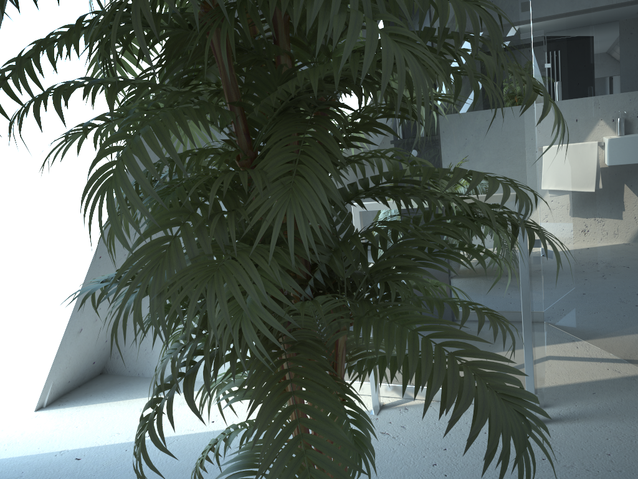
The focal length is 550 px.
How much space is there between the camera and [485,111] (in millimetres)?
2003

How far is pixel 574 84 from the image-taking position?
8.30ft

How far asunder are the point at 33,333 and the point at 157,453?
887 millimetres

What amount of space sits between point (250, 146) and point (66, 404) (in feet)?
7.42

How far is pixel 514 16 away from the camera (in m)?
1.90

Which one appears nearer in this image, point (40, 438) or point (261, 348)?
point (261, 348)

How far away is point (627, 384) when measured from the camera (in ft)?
7.41

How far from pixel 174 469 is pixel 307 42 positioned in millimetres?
1650

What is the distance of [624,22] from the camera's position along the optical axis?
219 cm

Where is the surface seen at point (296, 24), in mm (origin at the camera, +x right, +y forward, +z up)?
(-29, 698, 272)

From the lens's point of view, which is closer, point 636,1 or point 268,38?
point 268,38

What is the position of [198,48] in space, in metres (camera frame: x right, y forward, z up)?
(-0.21, 0.96, 0.33)

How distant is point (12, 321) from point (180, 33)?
2139 millimetres

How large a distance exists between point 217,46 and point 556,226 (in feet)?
7.73

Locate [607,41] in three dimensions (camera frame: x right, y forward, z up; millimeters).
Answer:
(1200, 2295, 822)

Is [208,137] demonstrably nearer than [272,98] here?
No

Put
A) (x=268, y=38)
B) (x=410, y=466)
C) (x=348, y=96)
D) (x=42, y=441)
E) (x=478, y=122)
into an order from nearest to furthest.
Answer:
(x=268, y=38), (x=410, y=466), (x=478, y=122), (x=348, y=96), (x=42, y=441)

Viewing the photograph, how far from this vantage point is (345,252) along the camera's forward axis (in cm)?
93

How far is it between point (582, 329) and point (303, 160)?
7.87ft

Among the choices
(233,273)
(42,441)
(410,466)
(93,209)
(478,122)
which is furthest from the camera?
(42,441)

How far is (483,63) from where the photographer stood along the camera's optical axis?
77.6 inches

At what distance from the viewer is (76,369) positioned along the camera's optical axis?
276cm

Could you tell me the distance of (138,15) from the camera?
54 centimetres
